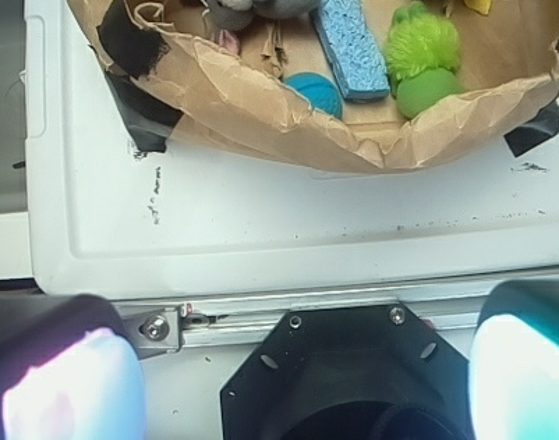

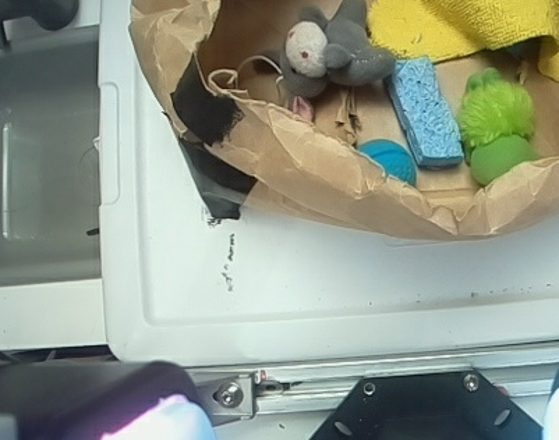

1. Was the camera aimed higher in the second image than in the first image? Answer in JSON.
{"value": "yes"}
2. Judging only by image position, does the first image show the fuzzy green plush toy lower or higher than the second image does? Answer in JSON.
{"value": "higher"}
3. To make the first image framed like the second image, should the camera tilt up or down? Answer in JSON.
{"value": "up"}
